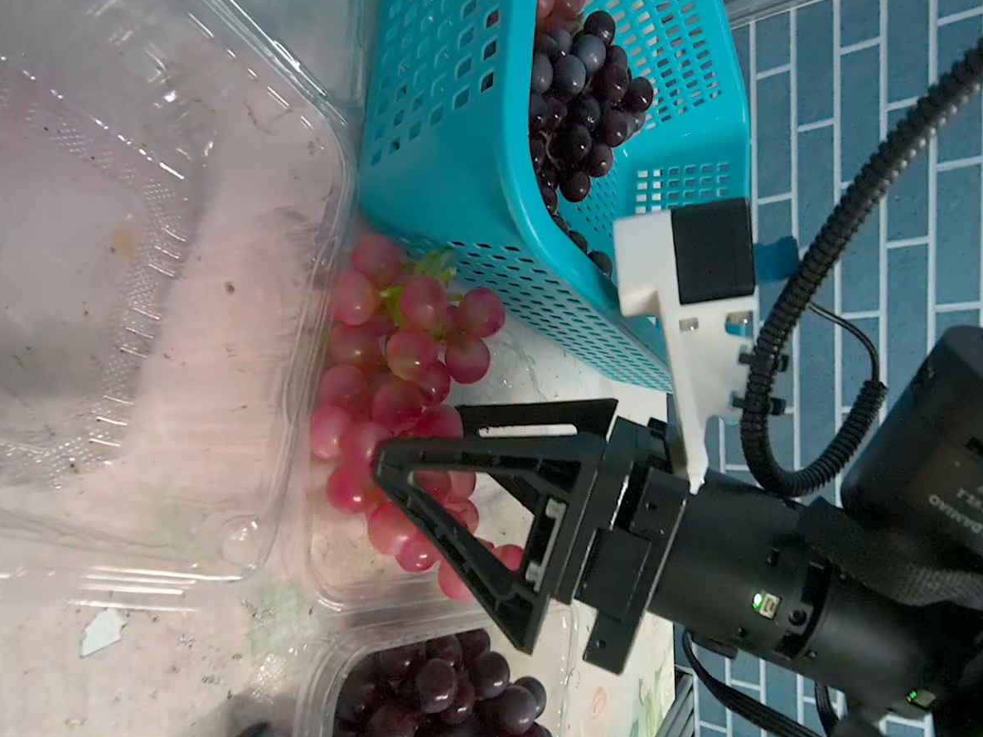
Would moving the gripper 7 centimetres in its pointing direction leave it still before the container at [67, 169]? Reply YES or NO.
YES.

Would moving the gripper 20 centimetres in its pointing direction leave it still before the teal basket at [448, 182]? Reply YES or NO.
NO.

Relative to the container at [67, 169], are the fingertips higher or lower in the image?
In the image, the fingertips appear lower than the container at [67, 169].

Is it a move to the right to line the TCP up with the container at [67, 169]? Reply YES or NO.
NO.

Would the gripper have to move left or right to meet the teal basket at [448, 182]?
Going by the photo, left.

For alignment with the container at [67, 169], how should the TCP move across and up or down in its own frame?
To center the container at [67, 169] on the tool axis, the gripper moves 13.5 centimetres to the left and 7.4 centimetres up.

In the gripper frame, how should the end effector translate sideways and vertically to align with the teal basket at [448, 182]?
The gripper should go 3.7 centimetres to the left and 6.6 centimetres up.

